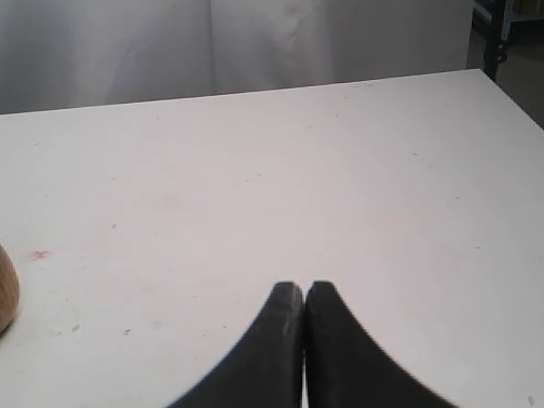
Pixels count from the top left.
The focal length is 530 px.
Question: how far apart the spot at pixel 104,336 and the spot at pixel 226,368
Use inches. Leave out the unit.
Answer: 11.8

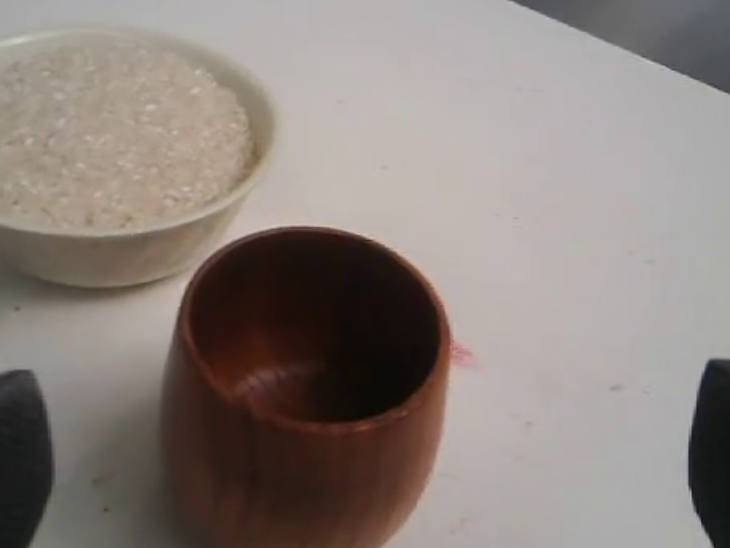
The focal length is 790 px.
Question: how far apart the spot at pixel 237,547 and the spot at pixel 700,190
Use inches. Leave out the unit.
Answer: 12.1

